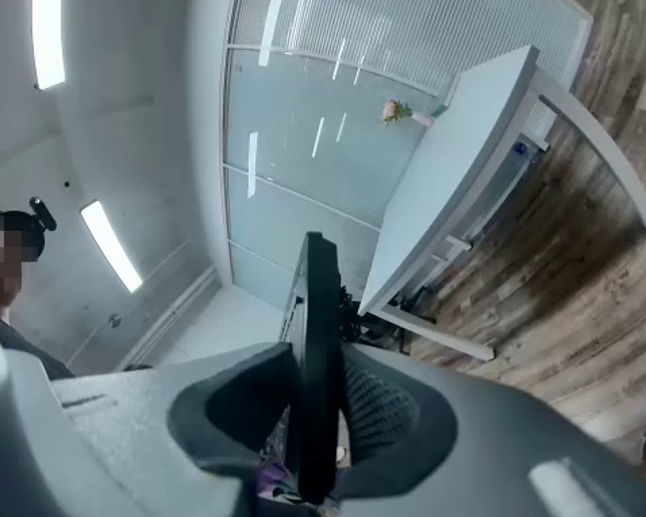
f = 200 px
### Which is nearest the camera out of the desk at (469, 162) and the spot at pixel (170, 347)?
The desk at (469, 162) is closest.

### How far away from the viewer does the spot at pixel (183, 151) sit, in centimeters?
About 189.8 centimeters.

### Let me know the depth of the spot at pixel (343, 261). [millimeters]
That's 2140 millimeters.

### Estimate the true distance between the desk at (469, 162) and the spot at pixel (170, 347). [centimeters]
Somewhere around 393.7 centimeters.

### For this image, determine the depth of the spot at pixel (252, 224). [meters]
Roughly 2.288 meters from the viewpoint.

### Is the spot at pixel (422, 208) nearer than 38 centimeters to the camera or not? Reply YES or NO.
NO

